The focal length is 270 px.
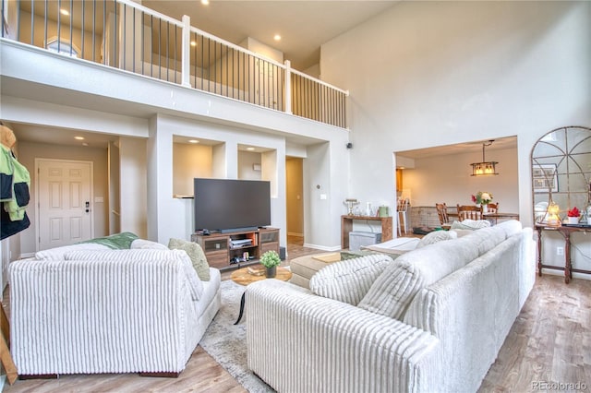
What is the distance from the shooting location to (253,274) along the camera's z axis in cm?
281

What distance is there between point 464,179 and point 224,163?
6763mm

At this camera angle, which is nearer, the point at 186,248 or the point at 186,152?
the point at 186,248

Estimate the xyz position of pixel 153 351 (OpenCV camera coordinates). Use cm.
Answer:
(-90, 98, 174)

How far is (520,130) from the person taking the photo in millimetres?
4223

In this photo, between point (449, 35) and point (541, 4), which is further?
point (449, 35)

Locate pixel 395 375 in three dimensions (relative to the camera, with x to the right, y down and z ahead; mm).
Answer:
(360, 645, 987)

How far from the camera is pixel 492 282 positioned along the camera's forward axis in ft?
5.63

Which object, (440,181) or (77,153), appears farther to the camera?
(440,181)

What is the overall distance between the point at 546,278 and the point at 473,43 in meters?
3.84

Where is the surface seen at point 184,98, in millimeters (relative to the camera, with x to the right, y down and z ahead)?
(-1605, -1419, 3967)

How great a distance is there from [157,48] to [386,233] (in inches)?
293

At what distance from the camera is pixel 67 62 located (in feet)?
10.0

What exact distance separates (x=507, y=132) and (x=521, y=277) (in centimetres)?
276

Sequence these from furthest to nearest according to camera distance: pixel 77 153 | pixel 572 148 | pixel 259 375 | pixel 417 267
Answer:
pixel 77 153, pixel 572 148, pixel 259 375, pixel 417 267

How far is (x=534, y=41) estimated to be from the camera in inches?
160

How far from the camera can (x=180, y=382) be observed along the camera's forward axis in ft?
5.74

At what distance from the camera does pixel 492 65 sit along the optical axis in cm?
445

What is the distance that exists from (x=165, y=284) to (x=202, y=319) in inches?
25.9

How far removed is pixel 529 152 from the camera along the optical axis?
4.14m

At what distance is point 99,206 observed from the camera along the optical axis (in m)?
6.09

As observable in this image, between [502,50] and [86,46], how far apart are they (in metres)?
8.35

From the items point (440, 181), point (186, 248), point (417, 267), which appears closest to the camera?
point (417, 267)
